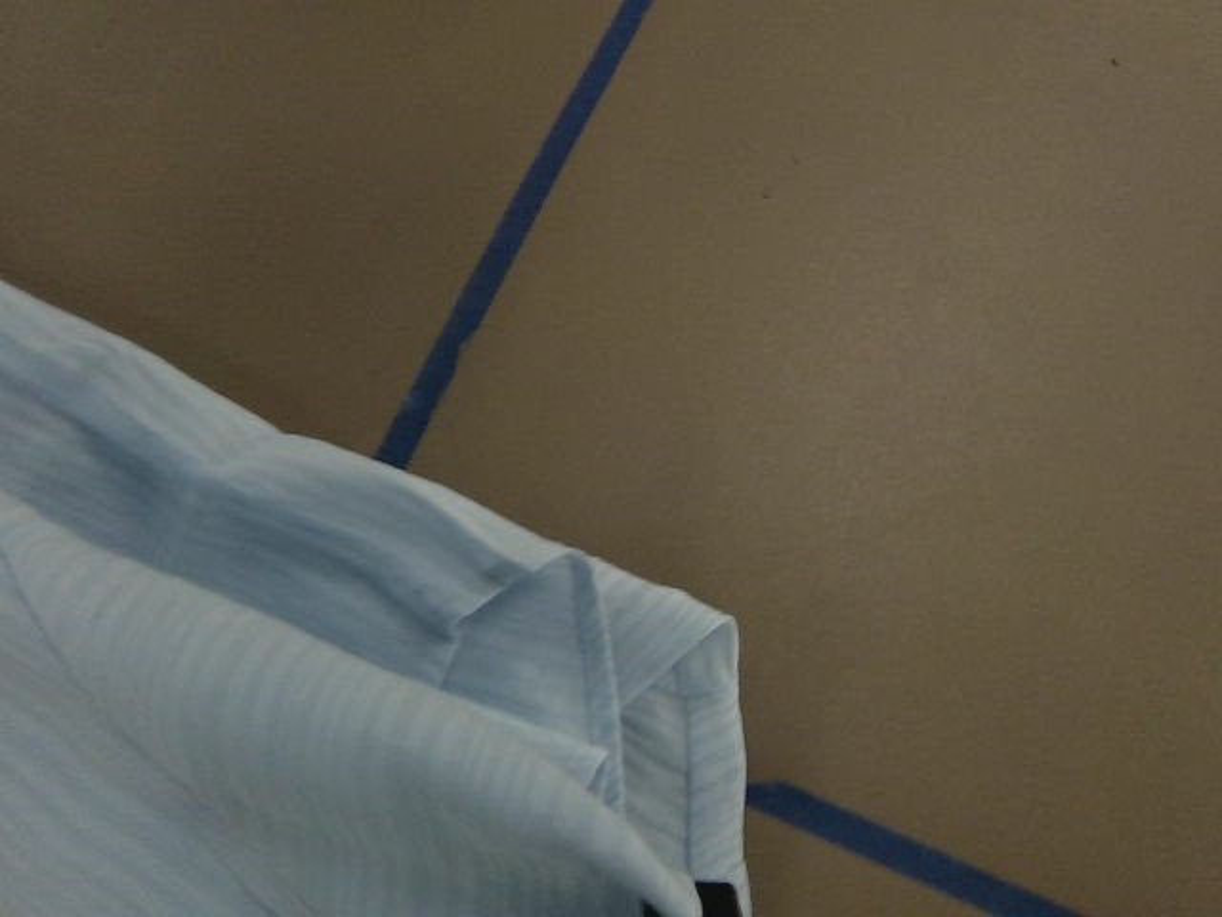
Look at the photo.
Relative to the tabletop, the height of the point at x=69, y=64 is 0.0 cm.
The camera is 24.5 cm above the tabletop.
